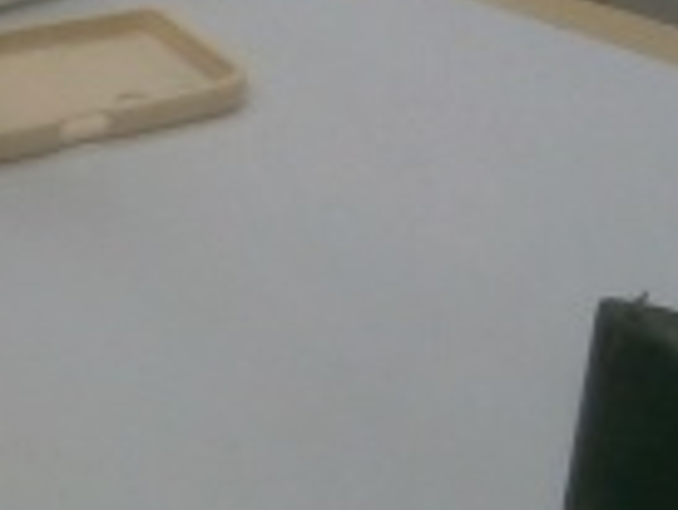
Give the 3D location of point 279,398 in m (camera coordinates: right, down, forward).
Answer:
(-0.016, 0.036, 0.277)

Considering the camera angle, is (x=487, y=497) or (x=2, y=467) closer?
(x=2, y=467)

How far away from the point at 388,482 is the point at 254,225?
11.0cm

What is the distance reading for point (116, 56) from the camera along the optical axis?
0.43m

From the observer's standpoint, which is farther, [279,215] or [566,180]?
[566,180]

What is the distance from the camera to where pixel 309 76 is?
17.14 inches

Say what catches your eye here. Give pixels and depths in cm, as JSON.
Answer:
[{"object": "case", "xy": [7, 96], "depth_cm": 38.8}]

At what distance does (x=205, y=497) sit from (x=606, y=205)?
193 millimetres

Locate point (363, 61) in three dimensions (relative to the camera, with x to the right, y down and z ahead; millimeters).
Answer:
(8, -78, 453)

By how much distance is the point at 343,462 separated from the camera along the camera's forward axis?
263 millimetres

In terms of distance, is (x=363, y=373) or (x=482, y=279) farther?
(x=482, y=279)

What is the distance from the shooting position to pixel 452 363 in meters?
0.30

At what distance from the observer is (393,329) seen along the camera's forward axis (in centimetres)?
30.9

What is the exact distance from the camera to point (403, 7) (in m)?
0.51

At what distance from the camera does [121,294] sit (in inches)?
11.85

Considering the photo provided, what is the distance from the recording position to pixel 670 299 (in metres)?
0.34

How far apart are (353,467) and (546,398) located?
0.06 meters

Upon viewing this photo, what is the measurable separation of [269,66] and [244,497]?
233 mm
